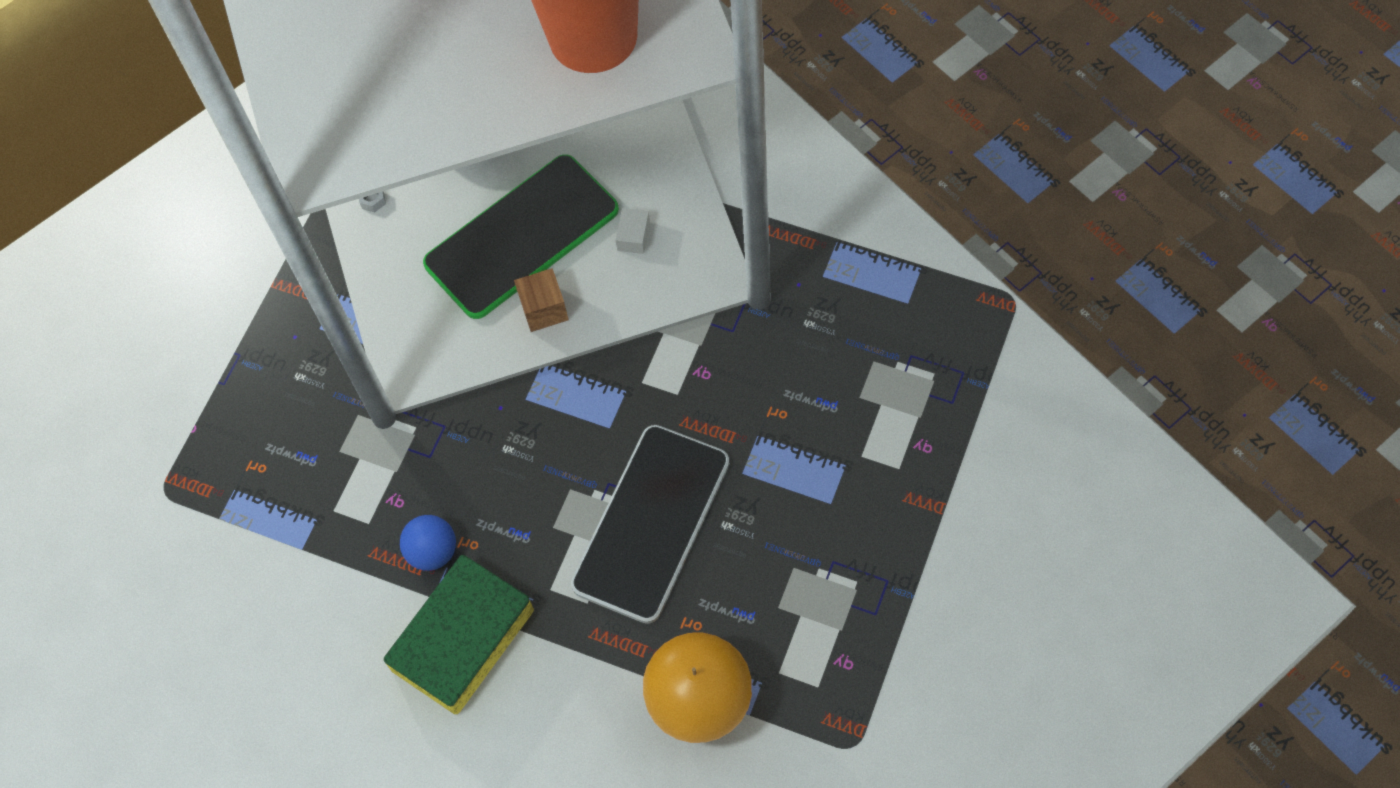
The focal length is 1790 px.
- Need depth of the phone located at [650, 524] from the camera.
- 1.29 metres.
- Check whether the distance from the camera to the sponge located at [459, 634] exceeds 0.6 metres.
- Yes.
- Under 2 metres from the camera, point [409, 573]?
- Yes.
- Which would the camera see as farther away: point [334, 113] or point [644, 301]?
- Point [644, 301].
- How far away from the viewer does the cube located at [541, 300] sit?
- 1.34 metres.
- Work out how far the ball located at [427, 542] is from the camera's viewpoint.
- 1.26 metres.
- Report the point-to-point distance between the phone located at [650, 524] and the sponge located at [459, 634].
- 0.16 metres.
